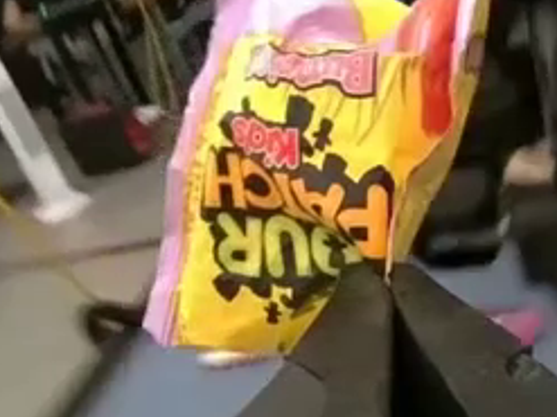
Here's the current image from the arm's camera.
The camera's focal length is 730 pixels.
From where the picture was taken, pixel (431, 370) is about 75 mm away.
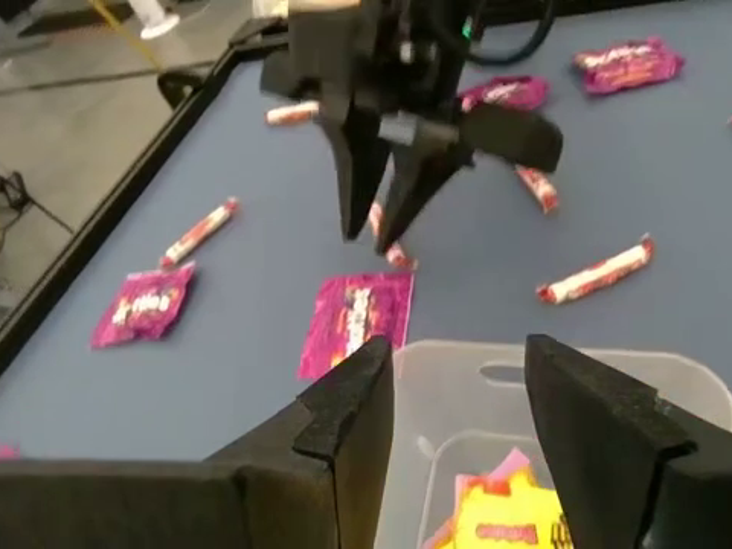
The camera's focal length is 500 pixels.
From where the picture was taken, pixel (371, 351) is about 95 mm away.
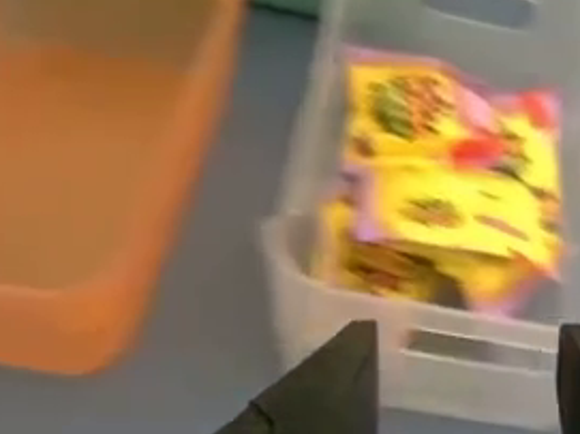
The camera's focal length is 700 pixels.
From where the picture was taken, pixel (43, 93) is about 348 mm away.
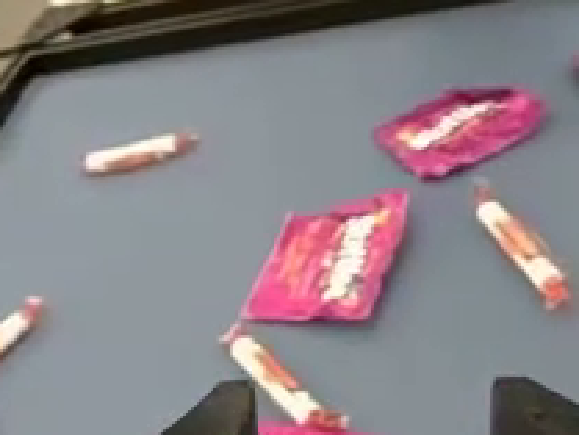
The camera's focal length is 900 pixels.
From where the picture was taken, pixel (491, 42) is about 581 mm away.
